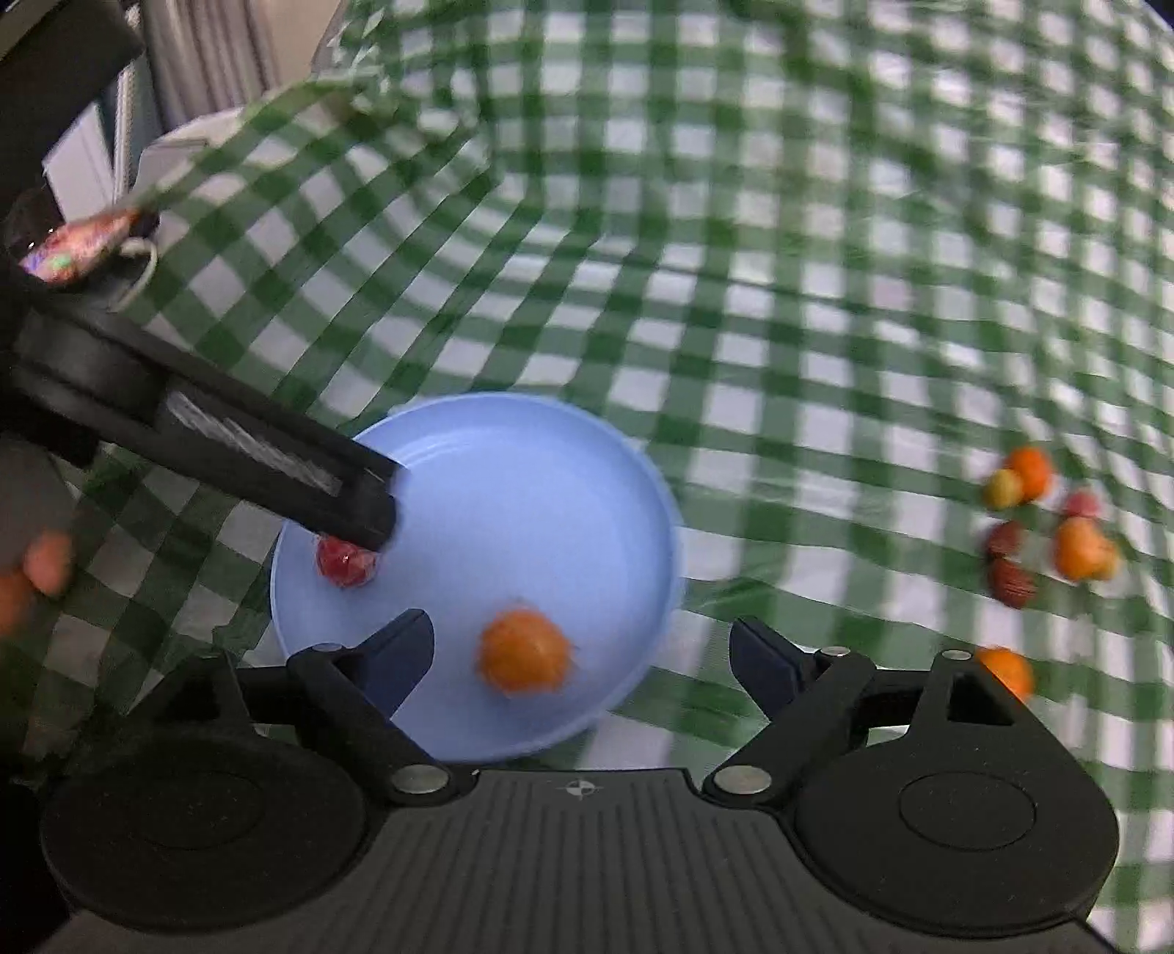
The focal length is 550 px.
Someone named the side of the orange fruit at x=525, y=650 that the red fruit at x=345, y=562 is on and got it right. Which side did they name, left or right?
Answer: left
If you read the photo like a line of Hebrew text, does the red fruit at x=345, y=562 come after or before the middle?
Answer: after
